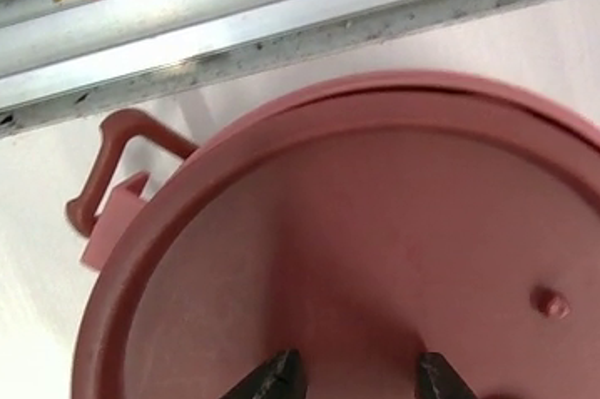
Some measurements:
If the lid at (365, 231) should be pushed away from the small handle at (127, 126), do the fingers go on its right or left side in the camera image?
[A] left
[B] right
A
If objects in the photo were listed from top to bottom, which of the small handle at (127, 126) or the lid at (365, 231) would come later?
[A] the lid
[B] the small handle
A
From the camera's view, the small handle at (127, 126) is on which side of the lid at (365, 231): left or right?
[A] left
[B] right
A
